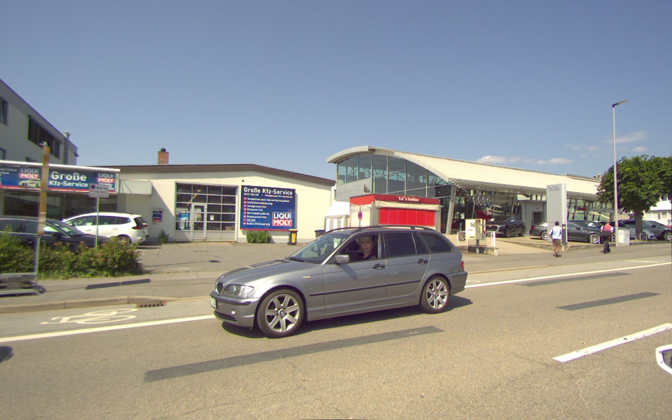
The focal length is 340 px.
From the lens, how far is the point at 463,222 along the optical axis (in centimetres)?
1819

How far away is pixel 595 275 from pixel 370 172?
2982cm

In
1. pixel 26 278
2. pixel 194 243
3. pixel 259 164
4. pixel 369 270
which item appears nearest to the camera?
pixel 369 270

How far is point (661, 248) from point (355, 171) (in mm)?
27900

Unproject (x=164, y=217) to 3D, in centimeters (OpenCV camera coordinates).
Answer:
(-1114, 32, 2206)

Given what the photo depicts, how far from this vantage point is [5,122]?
25340mm

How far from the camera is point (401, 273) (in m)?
5.43

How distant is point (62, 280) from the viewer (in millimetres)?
8507

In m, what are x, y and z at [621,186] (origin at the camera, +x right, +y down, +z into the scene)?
(20.70, -1.85, 25.24)

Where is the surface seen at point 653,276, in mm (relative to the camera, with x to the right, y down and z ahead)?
(8850, 1728, 9675)

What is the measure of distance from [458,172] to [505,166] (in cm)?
1504

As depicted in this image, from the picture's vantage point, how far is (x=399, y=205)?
57.4 ft

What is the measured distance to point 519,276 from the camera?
33.2 ft

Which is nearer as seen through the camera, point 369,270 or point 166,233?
point 369,270

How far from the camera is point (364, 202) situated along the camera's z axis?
17.3 meters

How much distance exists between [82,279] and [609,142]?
28.7m

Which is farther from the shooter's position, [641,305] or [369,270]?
[641,305]

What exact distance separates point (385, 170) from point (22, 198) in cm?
3000

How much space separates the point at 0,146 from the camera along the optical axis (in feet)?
80.7

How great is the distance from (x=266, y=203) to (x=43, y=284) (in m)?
17.2

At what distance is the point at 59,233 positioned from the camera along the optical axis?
9891 mm

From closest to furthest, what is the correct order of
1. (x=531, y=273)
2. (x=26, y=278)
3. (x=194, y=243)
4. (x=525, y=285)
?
(x=26, y=278) → (x=525, y=285) → (x=531, y=273) → (x=194, y=243)

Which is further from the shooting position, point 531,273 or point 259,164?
point 259,164
